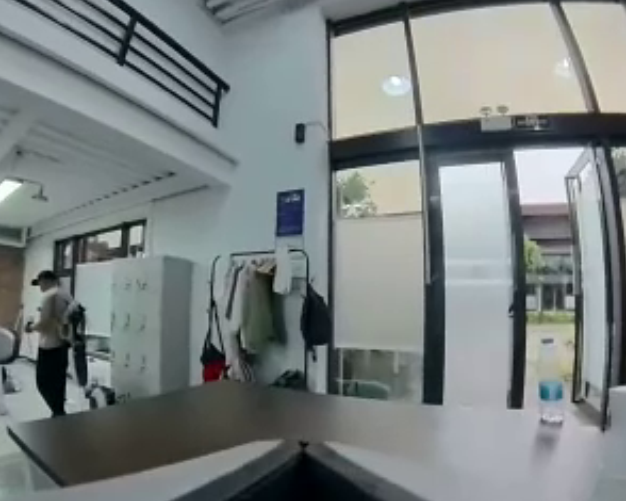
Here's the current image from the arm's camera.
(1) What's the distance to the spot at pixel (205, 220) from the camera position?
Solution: Approx. 3.43 metres
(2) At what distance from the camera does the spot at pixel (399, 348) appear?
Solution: Approx. 2.73 metres
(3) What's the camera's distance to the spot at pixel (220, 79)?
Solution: Approx. 3.47 metres
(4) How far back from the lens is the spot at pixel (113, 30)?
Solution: Approx. 2.30 metres
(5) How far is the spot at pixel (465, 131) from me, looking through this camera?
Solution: Approx. 2.70 metres
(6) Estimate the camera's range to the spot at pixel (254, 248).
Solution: Approx. 3.10 metres
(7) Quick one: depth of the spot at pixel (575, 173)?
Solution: Approx. 2.58 metres
